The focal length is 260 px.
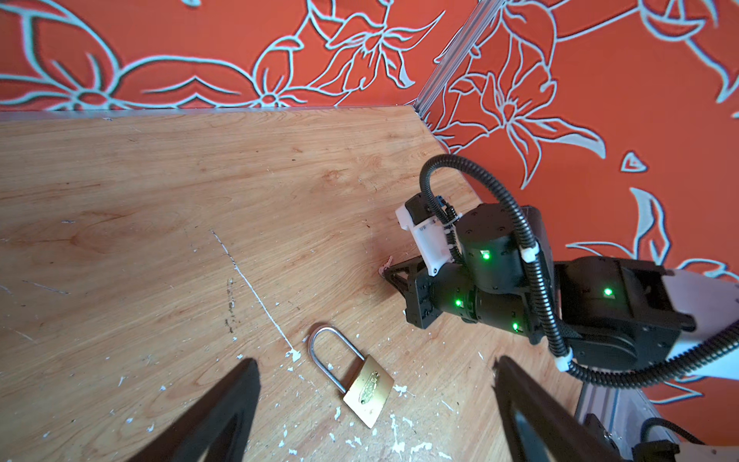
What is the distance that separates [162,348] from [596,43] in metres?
0.80

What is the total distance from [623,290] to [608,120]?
46.7 centimetres

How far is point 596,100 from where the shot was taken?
51.7 centimetres

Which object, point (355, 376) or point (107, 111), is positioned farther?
point (107, 111)

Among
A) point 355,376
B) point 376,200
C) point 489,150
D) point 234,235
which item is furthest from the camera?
point 489,150

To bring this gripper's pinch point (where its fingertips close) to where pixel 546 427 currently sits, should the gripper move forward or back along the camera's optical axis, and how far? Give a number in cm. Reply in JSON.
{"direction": "back", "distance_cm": 2.7}

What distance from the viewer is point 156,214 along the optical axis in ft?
1.00

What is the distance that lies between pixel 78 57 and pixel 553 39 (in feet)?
2.55

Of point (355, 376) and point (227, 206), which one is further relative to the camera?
point (227, 206)

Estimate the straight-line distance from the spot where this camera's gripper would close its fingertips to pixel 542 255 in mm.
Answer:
172

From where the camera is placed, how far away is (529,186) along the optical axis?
25.56 inches

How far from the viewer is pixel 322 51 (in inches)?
18.48

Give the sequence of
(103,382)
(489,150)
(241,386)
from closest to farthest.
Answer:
(241,386), (103,382), (489,150)

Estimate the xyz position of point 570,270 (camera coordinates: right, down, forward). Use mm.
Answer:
(184, 43, 246)

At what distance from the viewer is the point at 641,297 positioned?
0.670ft

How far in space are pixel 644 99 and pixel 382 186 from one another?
49.8 cm

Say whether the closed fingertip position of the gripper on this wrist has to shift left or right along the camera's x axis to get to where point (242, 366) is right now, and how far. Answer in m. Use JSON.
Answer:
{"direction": "left", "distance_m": 0.043}

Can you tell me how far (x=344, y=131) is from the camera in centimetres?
53.9

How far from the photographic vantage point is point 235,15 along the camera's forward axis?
0.35m

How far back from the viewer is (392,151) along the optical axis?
1.922 ft

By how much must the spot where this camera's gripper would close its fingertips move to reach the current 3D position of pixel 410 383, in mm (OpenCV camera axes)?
(47, 153, 256)

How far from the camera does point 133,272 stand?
269 millimetres

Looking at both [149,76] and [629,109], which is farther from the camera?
[629,109]

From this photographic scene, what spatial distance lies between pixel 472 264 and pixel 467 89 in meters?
0.61

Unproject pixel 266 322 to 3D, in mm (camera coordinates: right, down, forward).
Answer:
(-128, 110, 305)

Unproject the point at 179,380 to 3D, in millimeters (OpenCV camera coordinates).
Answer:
(-187, 141, 246)

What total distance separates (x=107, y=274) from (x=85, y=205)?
0.263 ft
